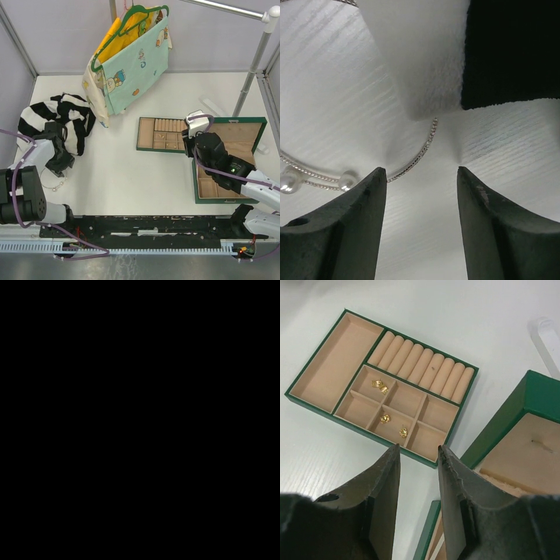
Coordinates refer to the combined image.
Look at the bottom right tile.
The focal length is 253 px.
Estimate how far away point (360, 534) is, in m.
0.055
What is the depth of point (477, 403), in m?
0.370
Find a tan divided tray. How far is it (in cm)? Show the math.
Pixel: (330, 364)
Opposite edges: (315, 353), (456, 417)
Size in the image = sqrt((456 - 315)^2 + (417 - 353)^2) = 155 px
Actual size: about 21.6 cm
Depth = focal length * actual size / size in the image = 253 * 21.6 / 155 = 35.3 cm
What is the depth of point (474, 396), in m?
0.372
